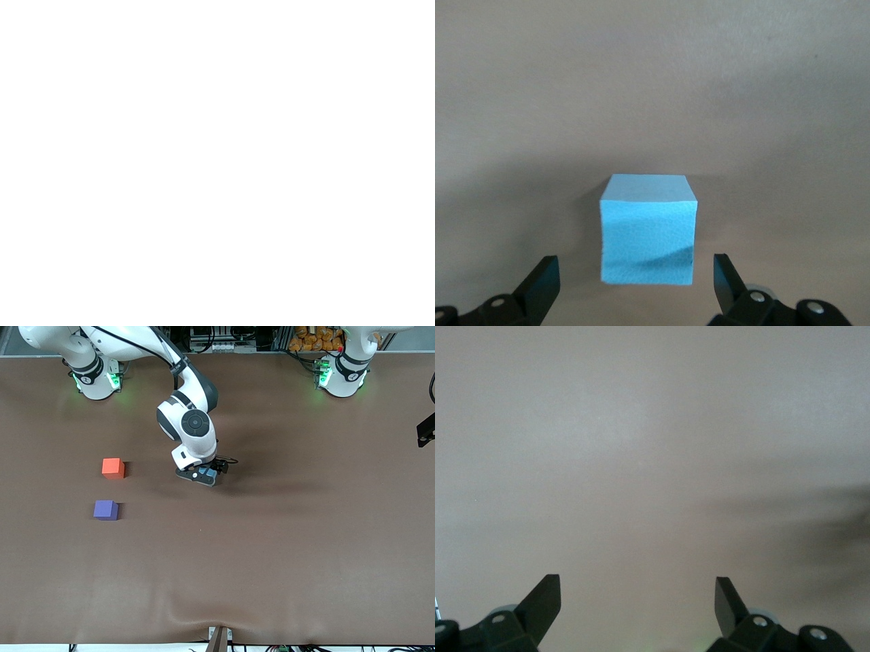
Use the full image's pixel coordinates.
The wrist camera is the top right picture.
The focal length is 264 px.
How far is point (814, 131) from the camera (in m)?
0.21
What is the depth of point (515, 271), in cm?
22.5
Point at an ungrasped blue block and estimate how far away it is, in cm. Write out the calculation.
Position in the image: (647, 229)
Edges: (600, 229), (694, 230)
Apparent span = √((694 - 600)² + (230 - 229)²) = 94 px
True span ≈ 5.4 cm
Depth = focal length · true span / apparent span = 264 · 5.4 / 94 = 15.2 cm
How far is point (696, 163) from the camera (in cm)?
21.3
